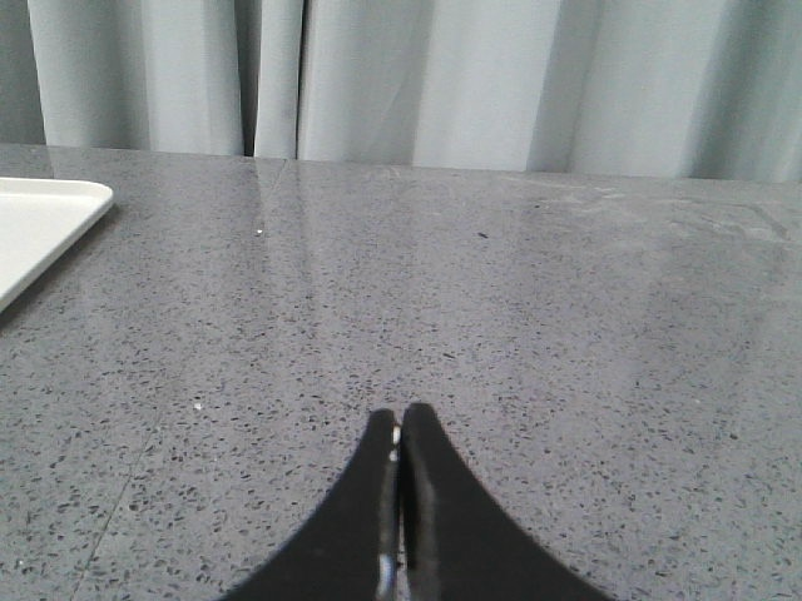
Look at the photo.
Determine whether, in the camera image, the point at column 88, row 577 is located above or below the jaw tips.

below

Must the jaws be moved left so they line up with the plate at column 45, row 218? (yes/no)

yes

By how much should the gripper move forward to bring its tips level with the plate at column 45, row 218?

30.9 centimeters

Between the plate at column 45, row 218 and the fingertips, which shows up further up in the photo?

the plate at column 45, row 218

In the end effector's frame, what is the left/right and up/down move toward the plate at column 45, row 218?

24.2 centimeters to the left, then 3.3 centimeters down

